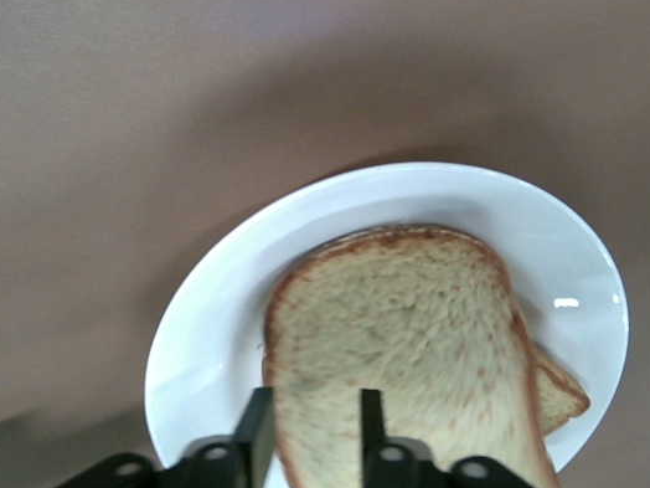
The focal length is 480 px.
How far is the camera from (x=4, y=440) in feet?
0.81

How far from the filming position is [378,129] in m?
0.20

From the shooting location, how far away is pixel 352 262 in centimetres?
19.1

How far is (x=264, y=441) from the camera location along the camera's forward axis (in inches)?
5.77

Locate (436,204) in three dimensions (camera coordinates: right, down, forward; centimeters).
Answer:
(4.4, -1.6, 18.9)

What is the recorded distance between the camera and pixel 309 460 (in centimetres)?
20.5

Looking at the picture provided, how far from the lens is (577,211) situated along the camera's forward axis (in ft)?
0.75

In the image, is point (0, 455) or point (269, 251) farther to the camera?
point (0, 455)

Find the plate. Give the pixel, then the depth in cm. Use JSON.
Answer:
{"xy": [201, 330], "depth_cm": 20.3}

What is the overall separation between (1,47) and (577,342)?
0.27 metres

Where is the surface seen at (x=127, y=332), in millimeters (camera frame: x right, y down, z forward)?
(-92, 41, 229)

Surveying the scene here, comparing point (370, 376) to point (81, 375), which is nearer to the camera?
point (370, 376)

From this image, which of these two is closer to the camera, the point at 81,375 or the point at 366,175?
the point at 366,175

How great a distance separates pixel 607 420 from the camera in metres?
0.29

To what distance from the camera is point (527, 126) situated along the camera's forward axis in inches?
8.23

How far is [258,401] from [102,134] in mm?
122

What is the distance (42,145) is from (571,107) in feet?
0.73

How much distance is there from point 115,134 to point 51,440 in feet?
0.54
